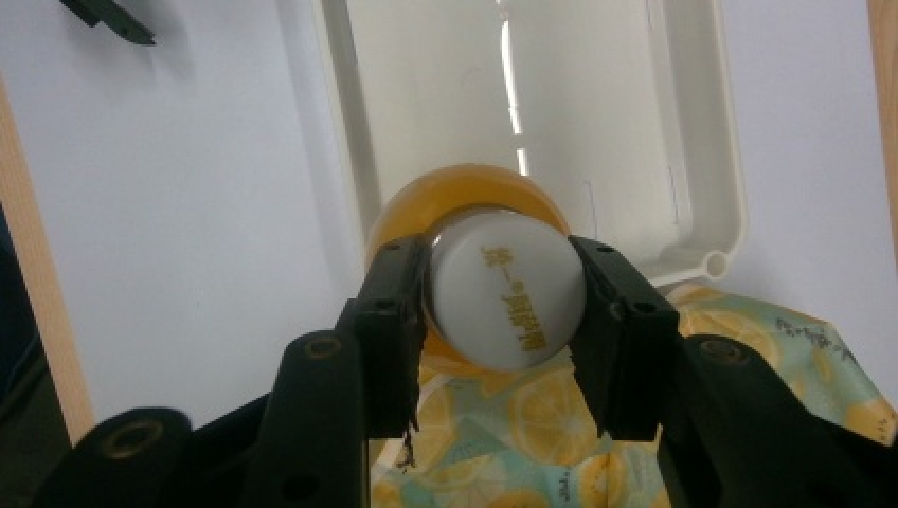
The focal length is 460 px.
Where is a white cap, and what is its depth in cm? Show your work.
Position in the image: (507, 297)
Edges: (506, 212), (506, 369)
Apparent size = 369 - 212 = 157 px
True size ≈ 3.1 cm
Depth = focal length * true size / apparent size = 460 * 3.1 / 157 = 9.1 cm
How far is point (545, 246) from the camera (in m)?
0.092
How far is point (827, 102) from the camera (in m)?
0.296
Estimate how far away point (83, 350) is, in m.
0.224
